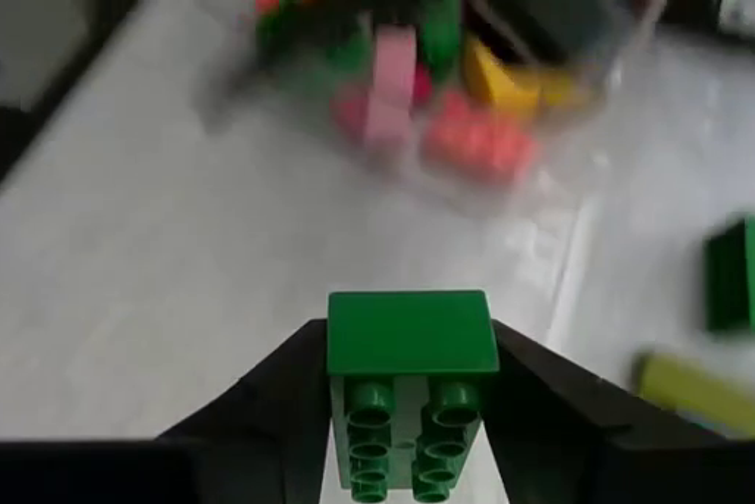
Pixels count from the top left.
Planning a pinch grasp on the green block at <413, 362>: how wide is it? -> 3cm.
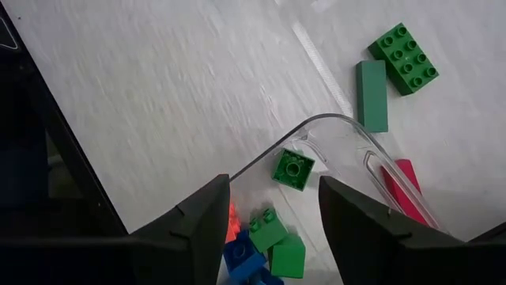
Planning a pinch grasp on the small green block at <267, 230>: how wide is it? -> 3cm.
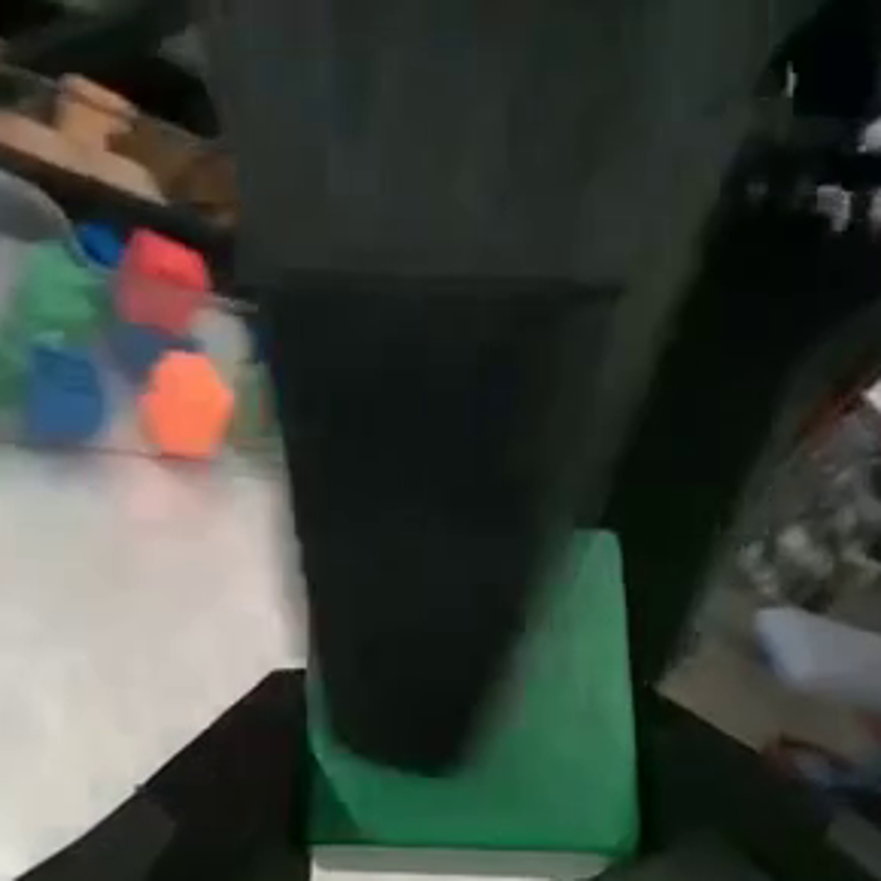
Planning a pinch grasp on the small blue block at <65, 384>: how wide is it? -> 3cm.
